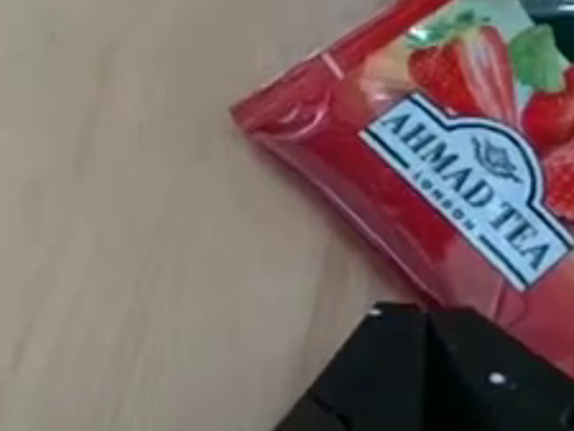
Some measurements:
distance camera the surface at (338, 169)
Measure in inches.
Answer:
4.3
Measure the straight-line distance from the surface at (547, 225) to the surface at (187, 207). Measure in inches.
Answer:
1.8
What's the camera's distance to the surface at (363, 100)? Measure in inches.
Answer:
4.5
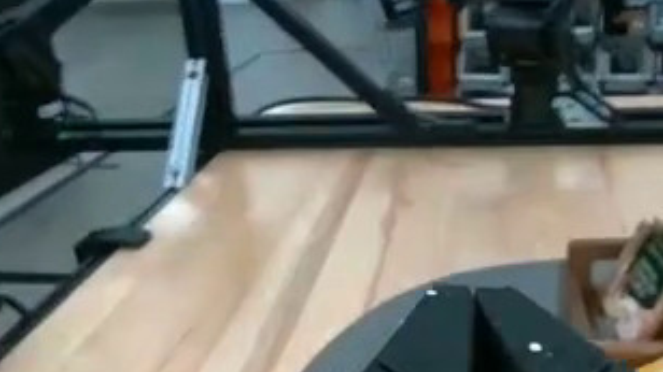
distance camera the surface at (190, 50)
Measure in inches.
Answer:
29.5
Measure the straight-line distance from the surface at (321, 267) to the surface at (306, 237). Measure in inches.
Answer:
2.1
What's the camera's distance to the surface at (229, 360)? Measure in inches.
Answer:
17.2
